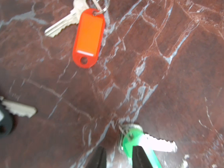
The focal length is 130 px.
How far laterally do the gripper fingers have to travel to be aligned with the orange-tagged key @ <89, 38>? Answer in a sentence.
I need to move sideways to line up with the orange-tagged key @ <89, 38>, and the move is 1.0 inches to the left.

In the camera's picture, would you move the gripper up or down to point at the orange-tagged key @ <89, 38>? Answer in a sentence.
For pointing at the orange-tagged key @ <89, 38>, the required shift in the wrist image is up.

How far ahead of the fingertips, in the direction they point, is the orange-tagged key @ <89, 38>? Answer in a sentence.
The forward distance from the fingertips along the approach axis to the orange-tagged key @ <89, 38> is 2.2 inches.

